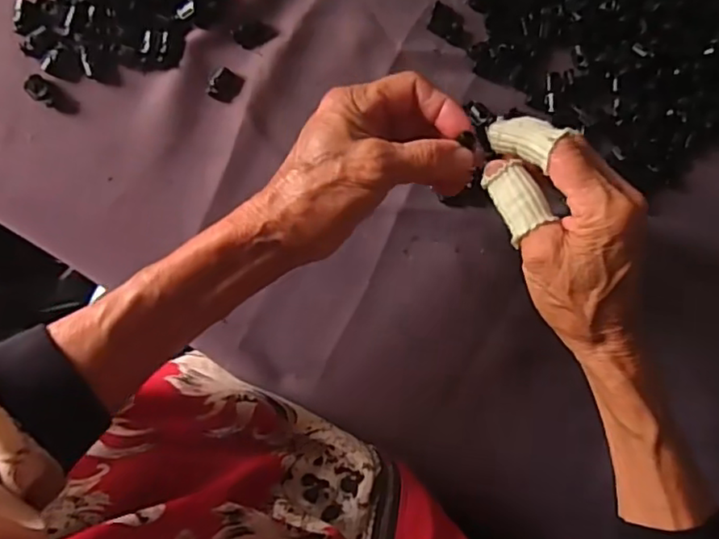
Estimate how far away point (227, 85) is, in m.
0.395
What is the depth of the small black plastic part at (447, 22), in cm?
42.0
